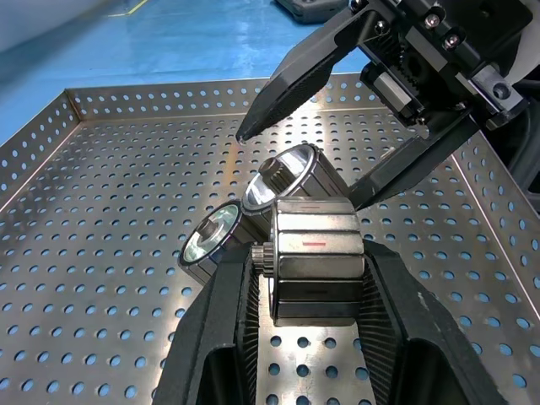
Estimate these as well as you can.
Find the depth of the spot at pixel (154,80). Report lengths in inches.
It's roughly 18.0 in from the lens.
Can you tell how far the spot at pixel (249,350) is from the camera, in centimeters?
I'd estimate 7.0 cm.
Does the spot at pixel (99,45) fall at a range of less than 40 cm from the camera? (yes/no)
No.
